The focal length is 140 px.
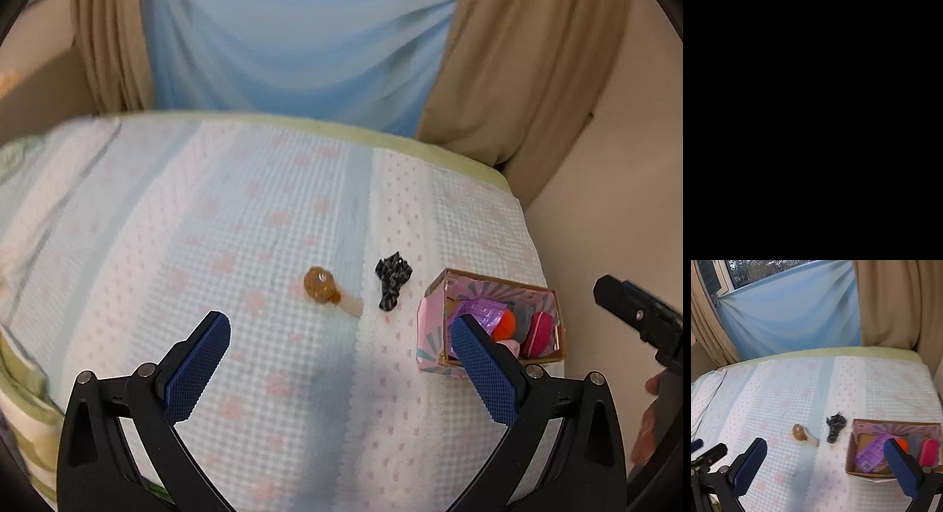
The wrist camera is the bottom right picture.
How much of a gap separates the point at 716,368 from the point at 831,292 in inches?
49.79

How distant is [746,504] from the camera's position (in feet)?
1.053

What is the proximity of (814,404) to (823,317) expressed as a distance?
24.45 inches

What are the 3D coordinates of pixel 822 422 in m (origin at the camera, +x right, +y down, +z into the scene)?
(0.020, 0.136, 0.504)

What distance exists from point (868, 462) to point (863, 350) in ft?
1.930

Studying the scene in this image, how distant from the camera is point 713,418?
671 mm

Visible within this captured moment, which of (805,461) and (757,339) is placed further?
(757,339)

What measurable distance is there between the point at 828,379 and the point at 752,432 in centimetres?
42.9

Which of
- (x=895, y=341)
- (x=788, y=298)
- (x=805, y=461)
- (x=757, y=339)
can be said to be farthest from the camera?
(x=757, y=339)

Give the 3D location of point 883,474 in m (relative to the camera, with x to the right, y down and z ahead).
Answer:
(0.164, 0.215, 0.256)

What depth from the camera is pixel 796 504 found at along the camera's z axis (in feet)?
1.038

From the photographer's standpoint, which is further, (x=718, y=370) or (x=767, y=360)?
(x=718, y=370)

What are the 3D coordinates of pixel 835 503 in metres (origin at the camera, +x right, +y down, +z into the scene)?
(0.052, 0.346, 0.296)

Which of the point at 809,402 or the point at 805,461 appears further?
the point at 809,402

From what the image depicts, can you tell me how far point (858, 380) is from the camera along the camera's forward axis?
0.589 metres

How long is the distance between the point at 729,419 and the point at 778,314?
0.764 m

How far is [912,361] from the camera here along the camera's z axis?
59.1 centimetres

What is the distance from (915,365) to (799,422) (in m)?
0.623

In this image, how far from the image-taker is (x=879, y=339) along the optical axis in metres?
0.718

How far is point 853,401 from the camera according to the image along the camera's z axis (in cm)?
52.9

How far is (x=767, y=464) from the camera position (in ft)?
1.419

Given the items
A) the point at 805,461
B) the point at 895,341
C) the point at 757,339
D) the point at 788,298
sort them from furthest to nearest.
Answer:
the point at 757,339 > the point at 788,298 > the point at 895,341 > the point at 805,461

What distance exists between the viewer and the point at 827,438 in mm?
445
